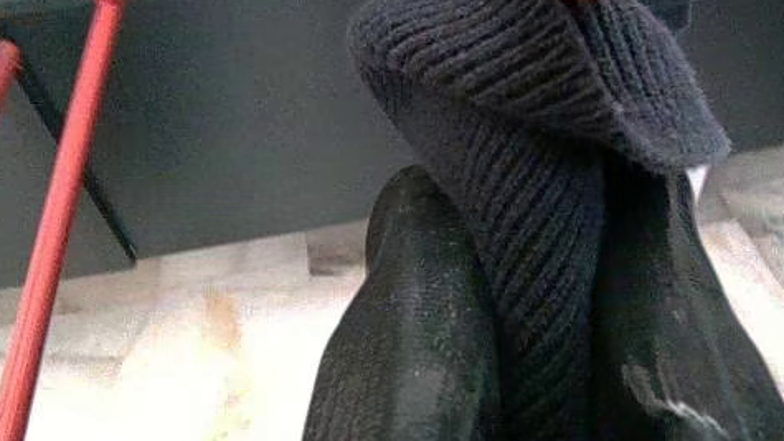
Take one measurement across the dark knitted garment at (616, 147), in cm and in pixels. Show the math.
Actual span ≈ 2.8 cm
Edges: (452, 200), (712, 118)
Apparent span = sqrt((712 - 452)^2 + (200 - 118)^2) = 273 px
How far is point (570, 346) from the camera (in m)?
0.063
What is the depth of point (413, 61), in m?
0.065
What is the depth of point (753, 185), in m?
0.996
